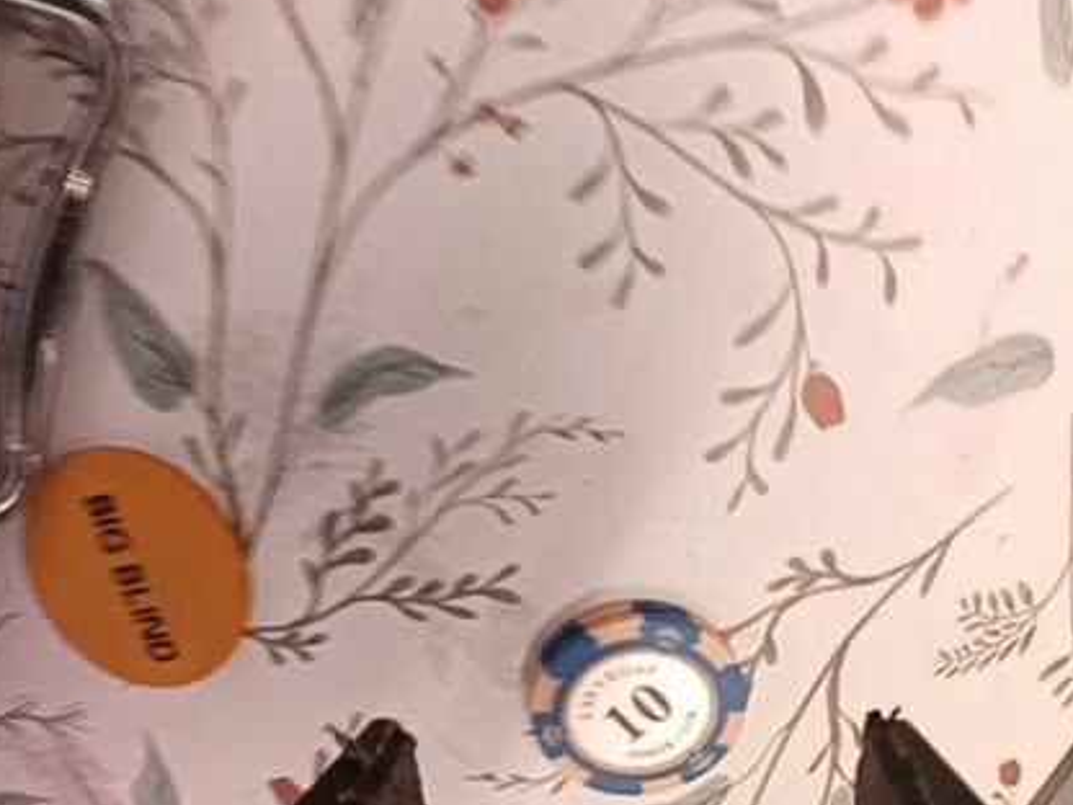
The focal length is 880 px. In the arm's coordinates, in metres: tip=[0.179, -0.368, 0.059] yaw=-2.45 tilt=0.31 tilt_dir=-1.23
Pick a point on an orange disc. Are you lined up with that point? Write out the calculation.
Orange disc: at (137, 563)
Going straight down, the gripper lands at: (604, 562)
Gap right in the image ≈ -0.087 m
Gap up in the image ≈ 0.000 m
Image right, in the arm's axes = (cos(yaw), sin(yaw)) = (cos(-2.45), sin(-2.45)) = (-0.770, -0.638)
Image up, in the arm's axes = (-sin(yaw), cos(yaw)) = (0.638, -0.770)
Move = gap right * image right + gap up * image up = -0.087 * (-0.770, -0.638) + 0.000 * (0.638, -0.770) = (0.067, 0.056) m
Target = tip + move = (0.179, -0.368) + (0.067, 0.056) = (0.246, -0.312) m
Length of the move = sqrt(0.067^2 + 0.056^2) = 0.087 m
Lined up (within 0.02 m)? 0.087 >= 0.02, so no
